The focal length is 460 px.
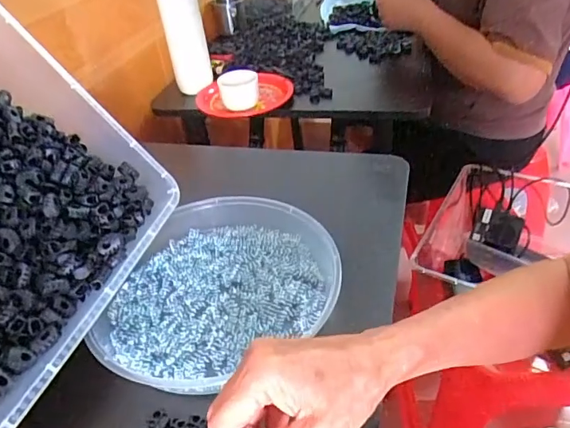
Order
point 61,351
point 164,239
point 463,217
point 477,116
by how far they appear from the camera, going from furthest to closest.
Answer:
1. point 477,116
2. point 463,217
3. point 164,239
4. point 61,351

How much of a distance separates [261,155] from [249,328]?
342 millimetres

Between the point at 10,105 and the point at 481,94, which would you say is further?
the point at 481,94

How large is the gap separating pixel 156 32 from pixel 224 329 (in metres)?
0.703

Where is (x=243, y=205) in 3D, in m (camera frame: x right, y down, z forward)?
(-0.047, -0.009, 0.527)

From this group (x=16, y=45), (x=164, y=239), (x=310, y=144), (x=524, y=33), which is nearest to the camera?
(x=16, y=45)

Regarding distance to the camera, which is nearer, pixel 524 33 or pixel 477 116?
pixel 524 33

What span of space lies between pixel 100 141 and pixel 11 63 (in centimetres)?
10.5

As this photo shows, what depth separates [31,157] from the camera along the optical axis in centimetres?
43.0

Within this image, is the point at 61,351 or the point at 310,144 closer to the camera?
the point at 61,351

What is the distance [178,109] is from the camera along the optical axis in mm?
846

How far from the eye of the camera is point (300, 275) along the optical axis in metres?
0.461

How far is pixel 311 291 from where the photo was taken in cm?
44.3

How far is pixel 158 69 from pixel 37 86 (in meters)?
0.483

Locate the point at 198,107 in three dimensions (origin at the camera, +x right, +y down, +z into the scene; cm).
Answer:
(-15.2, -18.6, 81.2)

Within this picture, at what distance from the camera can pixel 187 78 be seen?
3.016 feet

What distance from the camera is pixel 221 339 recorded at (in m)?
0.407

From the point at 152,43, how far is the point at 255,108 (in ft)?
0.910

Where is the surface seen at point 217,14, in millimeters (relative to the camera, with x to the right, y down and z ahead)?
(-159, -467, 1091)

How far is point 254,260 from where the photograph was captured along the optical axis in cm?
48.5

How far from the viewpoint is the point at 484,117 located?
37.26 inches

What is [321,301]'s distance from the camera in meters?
0.432

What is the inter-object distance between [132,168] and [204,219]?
9.7 centimetres
